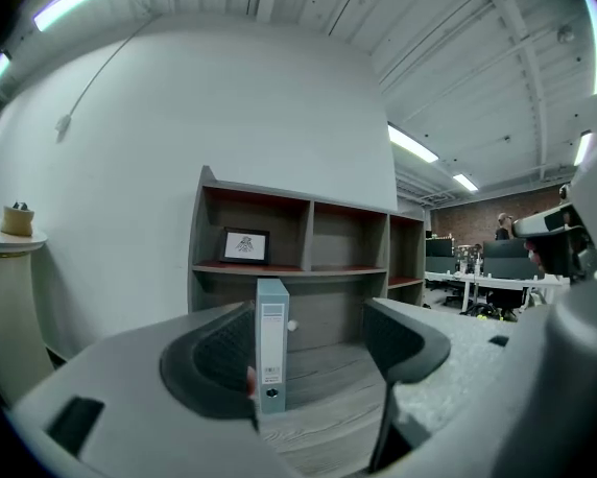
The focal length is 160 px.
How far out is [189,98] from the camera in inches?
17.10

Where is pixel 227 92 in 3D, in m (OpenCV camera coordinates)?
(-0.317, -0.617, 0.480)

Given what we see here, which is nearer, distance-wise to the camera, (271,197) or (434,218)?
(271,197)

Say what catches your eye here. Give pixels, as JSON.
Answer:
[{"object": "binder", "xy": [271, 349]}]

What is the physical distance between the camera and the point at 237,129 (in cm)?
50.1

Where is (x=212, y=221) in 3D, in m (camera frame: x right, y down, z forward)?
(-0.279, -0.052, 0.474)

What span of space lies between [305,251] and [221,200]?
0.316 m

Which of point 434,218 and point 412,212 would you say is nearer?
point 412,212

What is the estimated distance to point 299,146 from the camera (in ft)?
1.875

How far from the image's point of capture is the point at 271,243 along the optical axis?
0.534 meters

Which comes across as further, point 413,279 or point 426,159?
point 426,159

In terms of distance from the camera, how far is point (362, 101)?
0.692 metres

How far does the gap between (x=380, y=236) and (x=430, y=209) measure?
6014mm

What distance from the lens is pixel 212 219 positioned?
473 mm

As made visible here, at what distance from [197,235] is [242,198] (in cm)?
16.8

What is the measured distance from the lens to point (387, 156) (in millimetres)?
725

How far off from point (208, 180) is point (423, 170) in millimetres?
3994

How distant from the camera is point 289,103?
0.561 m
